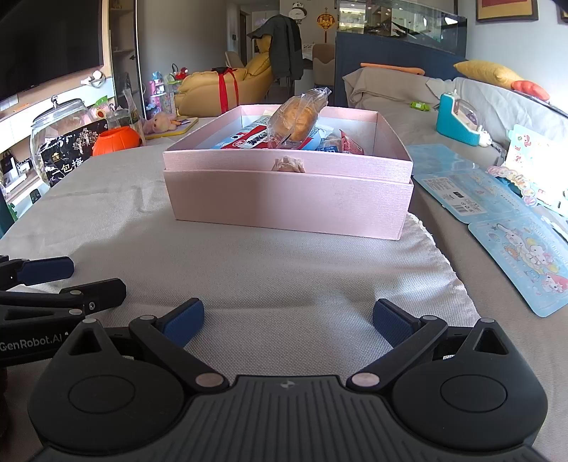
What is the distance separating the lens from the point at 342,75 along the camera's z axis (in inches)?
60.59

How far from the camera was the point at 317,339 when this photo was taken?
0.137 m

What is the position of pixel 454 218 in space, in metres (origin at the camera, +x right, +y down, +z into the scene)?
(0.287, -0.036, 0.393)

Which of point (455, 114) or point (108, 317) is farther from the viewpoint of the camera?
point (455, 114)

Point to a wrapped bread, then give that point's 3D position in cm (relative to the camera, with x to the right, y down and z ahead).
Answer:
(296, 119), at (0.7, -9.4, 19.3)

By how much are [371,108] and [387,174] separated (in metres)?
1.230

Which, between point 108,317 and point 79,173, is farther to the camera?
point 79,173

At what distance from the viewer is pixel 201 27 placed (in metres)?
3.125

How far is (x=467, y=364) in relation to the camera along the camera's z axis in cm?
5.3

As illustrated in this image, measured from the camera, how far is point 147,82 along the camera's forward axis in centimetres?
244.4

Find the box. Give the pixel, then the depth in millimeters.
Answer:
(288, 203), 198 millimeters

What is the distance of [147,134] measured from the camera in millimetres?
897

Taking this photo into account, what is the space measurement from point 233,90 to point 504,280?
5.963ft

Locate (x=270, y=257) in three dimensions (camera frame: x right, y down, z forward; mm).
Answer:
(-13, 13, 189)

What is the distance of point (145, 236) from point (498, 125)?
1.350 meters

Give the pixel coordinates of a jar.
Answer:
(57, 132)

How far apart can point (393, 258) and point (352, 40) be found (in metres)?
1.801

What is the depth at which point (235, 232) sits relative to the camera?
212 millimetres

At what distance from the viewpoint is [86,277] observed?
0.551 ft

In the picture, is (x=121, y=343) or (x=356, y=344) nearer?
(x=121, y=343)
